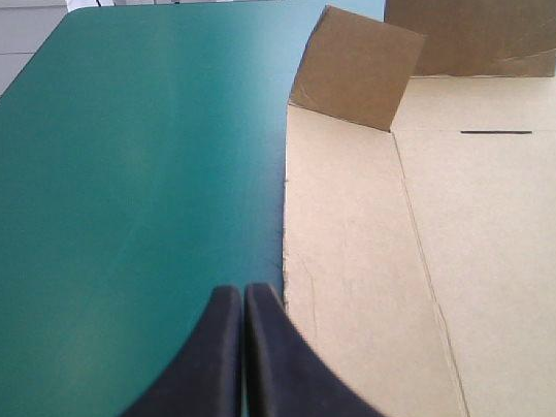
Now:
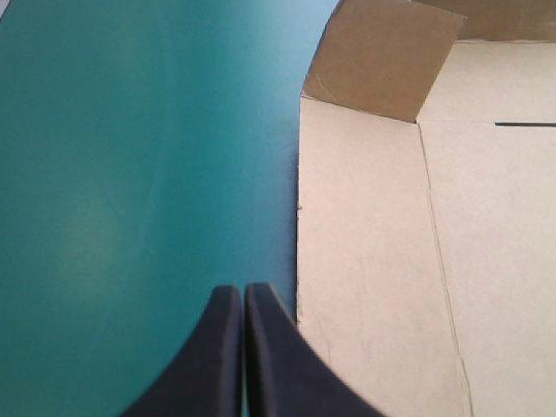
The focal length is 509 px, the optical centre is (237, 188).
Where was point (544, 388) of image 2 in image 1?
[518, 326]
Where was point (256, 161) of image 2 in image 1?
[248, 161]
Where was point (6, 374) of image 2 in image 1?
[7, 323]
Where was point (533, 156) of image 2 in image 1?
[496, 154]
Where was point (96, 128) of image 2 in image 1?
[105, 139]
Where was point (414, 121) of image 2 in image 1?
[388, 130]
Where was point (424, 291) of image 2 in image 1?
[402, 253]
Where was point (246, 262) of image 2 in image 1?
[237, 234]
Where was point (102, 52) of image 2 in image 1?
[114, 87]
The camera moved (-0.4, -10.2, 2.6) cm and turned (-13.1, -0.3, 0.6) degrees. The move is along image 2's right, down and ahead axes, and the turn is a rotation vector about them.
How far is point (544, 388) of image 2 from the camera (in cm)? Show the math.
Same point in image 1: (518, 326)
Lens distortion: small
Corrected for the turn = (518, 326) rotated by (13.1, 0.3, -0.6) degrees = (513, 204)
Shift in y = 204 - 388 = -184 px
Pixels from centre = 204 - 188 = 16 px
Depth = (focal length * move down - pixels from centre * move ahead) / shift = (509 * (-10.2) - 16 * 2.6) / (-184) = (-5191.8 - 41.6) / (-184) = -5233.4 / (-184) = 28.4 cm
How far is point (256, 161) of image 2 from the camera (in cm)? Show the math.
Same point in image 1: (248, 161)
Lens distortion: small
Corrected for the turn = (248, 161) rotated by (13.1, 0.3, -0.6) degrees = (250, 41)
Shift in y = 41 - 161 = -120 px
Pixels from centre = 41 - 188 = -147 px
Depth = (focal length * move down - pixels from centre * move ahead) / shift = (509 * (-10.2) - (-147) * 2.6) / (-120) = (-5191.8 - (-382.2)) / (-120) = -4809.6 / (-120) = 40.1 cm
